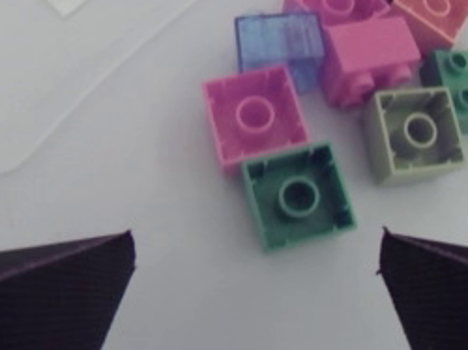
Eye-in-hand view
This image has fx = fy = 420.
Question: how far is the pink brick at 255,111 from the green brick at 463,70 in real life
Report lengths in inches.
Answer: 3.3 inches

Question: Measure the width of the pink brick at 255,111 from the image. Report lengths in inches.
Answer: 1.2 inches

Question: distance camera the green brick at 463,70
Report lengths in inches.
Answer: 6.1 inches

